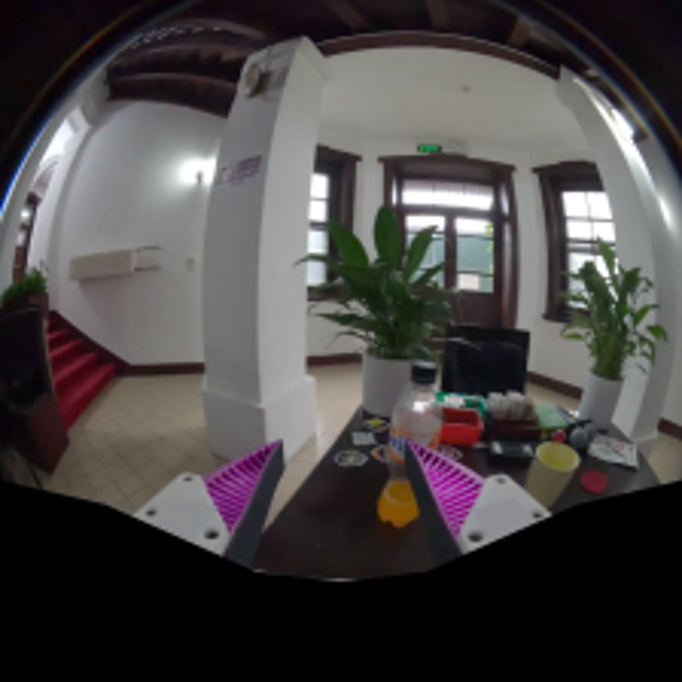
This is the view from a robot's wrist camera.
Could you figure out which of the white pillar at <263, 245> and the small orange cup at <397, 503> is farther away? The white pillar.
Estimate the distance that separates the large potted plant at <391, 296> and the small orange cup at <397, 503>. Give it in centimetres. About 46.1 centimeters.
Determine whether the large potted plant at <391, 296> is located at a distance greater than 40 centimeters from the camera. Yes.
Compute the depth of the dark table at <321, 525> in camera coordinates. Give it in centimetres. About 31.1 centimeters.
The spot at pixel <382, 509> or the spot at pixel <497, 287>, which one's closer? The spot at pixel <382, 509>.
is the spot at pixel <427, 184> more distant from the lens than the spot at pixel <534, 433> Yes.
